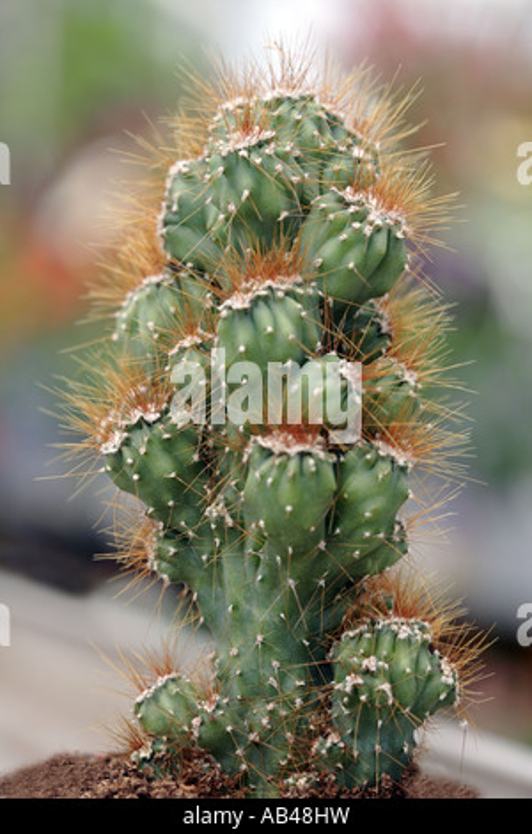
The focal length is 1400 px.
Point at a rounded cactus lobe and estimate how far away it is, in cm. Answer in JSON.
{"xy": [383, 698], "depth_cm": 24.6}
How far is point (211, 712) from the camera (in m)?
0.25
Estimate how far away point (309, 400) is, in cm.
23.3
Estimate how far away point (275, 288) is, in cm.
23.8
